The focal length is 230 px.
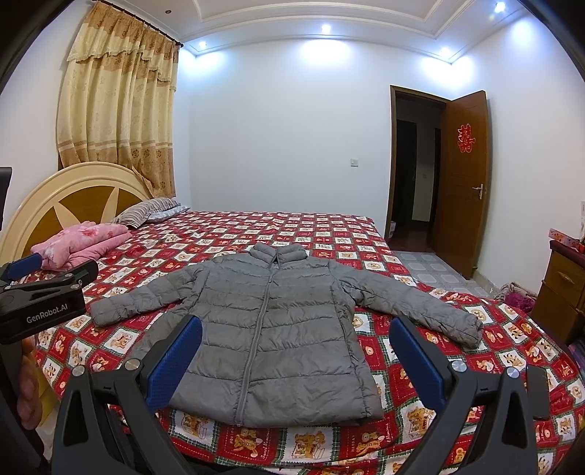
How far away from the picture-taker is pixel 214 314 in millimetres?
475

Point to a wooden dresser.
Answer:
(563, 289)

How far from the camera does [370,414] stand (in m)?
0.233

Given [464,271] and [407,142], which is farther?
[407,142]

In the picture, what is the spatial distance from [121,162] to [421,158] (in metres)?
4.640

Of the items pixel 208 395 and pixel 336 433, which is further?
pixel 208 395

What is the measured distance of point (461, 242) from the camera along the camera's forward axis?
2.041 m

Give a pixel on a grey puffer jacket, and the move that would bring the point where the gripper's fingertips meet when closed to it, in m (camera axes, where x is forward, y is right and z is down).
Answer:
[271, 329], offset (0.310, -0.047, 0.124)

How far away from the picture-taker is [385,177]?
235.7cm

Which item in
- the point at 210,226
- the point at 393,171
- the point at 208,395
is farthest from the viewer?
the point at 393,171

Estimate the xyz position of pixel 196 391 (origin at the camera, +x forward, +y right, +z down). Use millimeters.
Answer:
(284, -155, 226)

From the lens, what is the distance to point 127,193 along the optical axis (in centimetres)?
148.6

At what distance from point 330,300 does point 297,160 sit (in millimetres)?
2217

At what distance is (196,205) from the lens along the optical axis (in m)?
2.690

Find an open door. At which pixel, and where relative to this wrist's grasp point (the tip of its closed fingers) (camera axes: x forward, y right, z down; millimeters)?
(464, 183), offset (1759, 1908, -790)

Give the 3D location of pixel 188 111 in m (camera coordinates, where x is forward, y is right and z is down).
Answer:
(2.218, -1.334, -1.762)

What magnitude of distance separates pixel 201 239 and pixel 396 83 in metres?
2.711

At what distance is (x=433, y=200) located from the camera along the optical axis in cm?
372.8

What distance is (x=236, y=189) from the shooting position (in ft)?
8.457

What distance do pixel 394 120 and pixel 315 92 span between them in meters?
0.971
